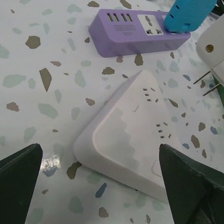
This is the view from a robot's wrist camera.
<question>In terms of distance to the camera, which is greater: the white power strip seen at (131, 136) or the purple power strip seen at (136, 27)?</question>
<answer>The purple power strip, I'd say.</answer>
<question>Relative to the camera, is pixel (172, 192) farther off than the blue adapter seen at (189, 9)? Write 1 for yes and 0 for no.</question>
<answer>0</answer>
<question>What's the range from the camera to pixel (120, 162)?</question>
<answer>Maybe 164 millimeters.</answer>
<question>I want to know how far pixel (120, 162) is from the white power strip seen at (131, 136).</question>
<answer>29 millimeters</answer>
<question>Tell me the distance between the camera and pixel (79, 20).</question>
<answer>I'd estimate 261 millimeters.</answer>
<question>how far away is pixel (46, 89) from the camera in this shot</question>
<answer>That's 206 millimeters.</answer>
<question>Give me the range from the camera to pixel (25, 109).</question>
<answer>189 millimeters, roughly.</answer>
